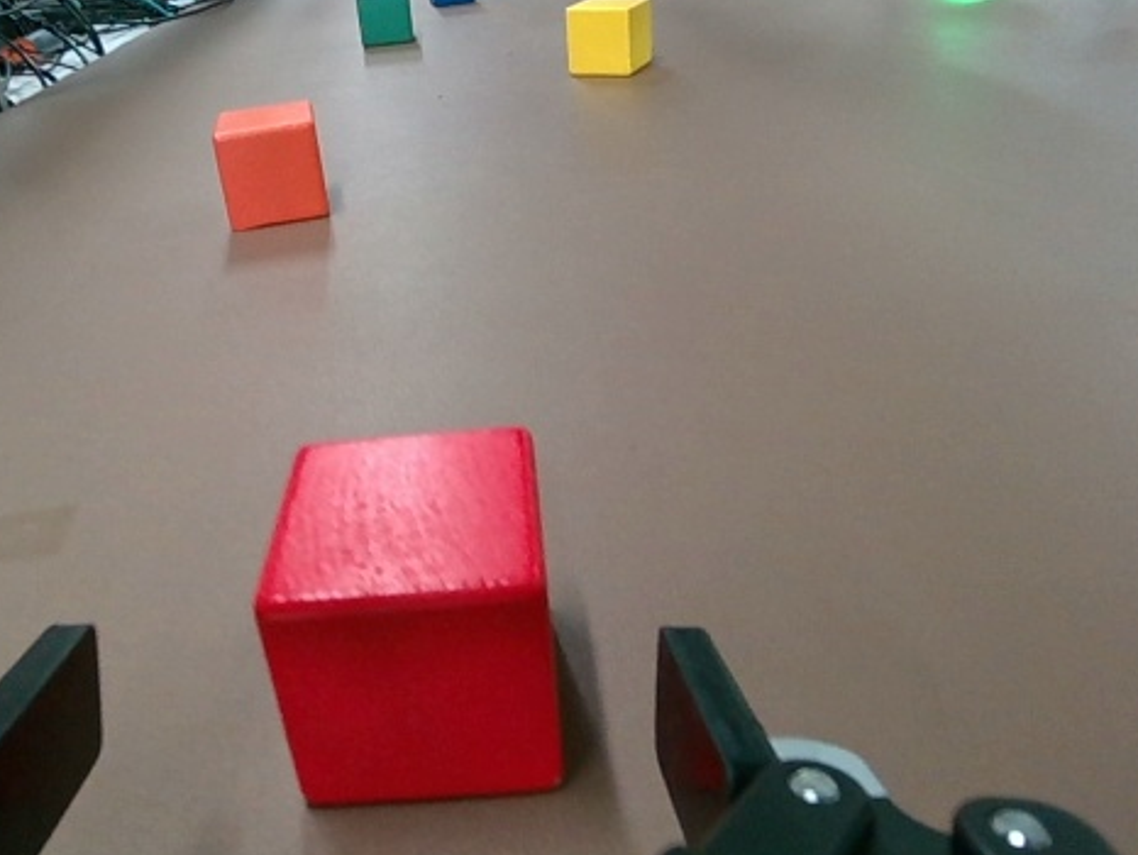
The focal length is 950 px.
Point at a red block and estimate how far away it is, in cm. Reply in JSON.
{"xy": [401, 611], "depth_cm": 15.4}
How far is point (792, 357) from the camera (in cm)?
30.1
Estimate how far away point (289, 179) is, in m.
0.46
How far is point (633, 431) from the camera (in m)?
0.27
